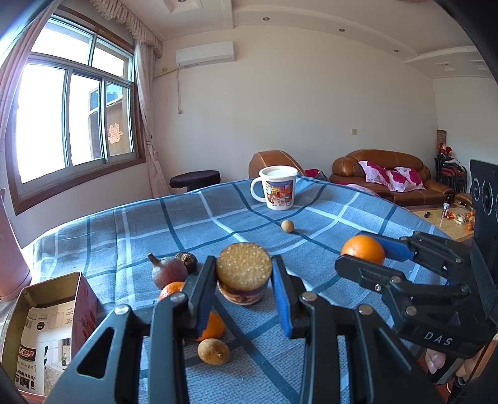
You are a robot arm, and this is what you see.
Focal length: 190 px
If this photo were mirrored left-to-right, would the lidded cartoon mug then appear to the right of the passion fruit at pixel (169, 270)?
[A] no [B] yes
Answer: [A] no
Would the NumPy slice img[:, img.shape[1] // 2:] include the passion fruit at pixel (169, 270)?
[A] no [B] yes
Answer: [A] no
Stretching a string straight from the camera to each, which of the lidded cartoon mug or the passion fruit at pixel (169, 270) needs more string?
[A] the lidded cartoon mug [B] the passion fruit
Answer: [A] the lidded cartoon mug
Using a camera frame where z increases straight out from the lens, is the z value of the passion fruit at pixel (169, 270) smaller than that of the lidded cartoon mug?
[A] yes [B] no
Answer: [A] yes
